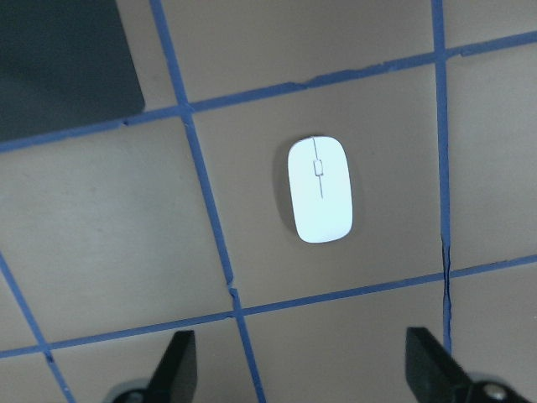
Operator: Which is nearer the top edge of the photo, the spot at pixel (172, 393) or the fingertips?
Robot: The fingertips are closer to the top edge than the spot at pixel (172, 393).
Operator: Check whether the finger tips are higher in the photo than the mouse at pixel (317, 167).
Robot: No.
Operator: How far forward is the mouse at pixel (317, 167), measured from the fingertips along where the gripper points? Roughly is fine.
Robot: 0.22m or so.
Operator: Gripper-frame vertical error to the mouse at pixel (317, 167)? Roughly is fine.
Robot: Go 0.07m up.
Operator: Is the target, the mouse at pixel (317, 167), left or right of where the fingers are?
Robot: I'm going with right.
